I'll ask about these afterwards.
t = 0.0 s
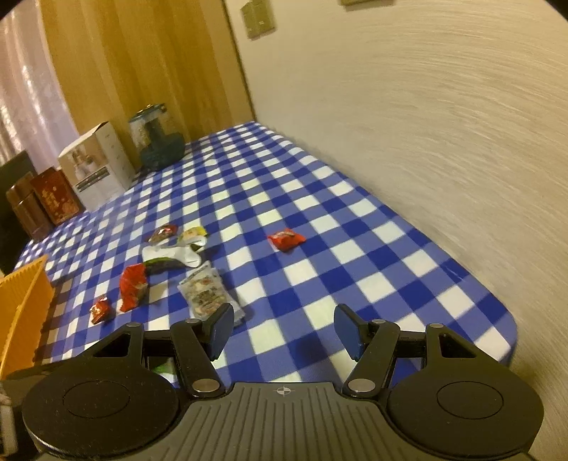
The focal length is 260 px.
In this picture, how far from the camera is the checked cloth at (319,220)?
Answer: 33.0 cm.
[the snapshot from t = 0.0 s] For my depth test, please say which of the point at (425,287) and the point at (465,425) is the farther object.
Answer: The point at (425,287).
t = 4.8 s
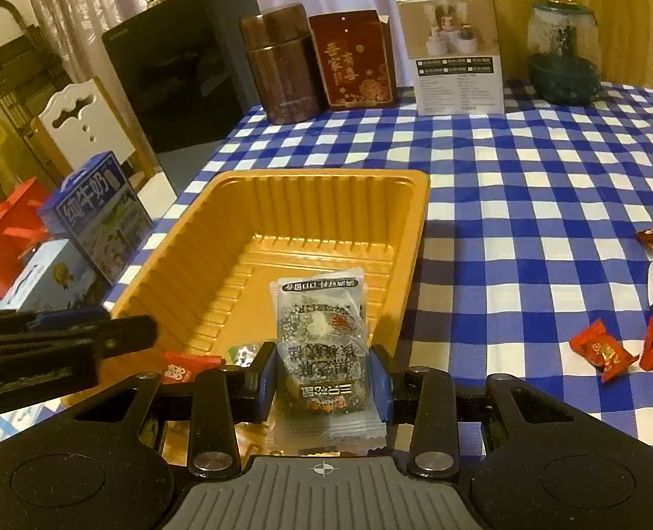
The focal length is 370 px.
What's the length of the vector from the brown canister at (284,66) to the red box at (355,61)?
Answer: 11.2 cm.
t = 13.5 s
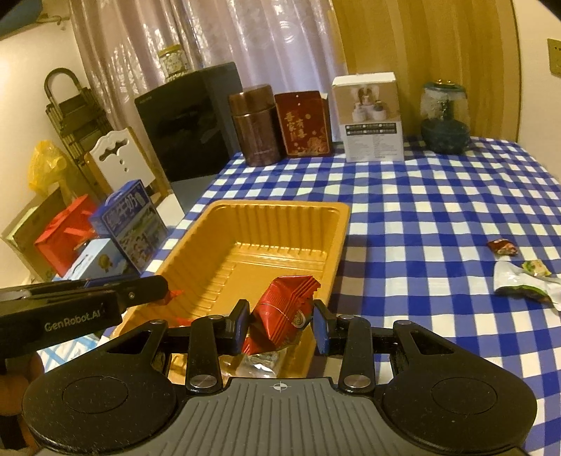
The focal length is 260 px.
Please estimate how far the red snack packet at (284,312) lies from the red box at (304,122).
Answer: 53.8 cm.
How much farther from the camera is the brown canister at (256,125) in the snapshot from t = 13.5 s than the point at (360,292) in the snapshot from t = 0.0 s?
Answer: 34.2 cm.
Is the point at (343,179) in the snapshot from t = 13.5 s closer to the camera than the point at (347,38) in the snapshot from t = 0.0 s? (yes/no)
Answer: No.
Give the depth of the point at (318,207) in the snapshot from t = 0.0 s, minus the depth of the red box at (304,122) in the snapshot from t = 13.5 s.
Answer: -21.0 cm.
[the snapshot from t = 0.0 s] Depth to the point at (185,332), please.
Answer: 8.5 cm.
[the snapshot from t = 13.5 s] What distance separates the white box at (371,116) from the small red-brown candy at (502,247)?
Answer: 35.9 cm.
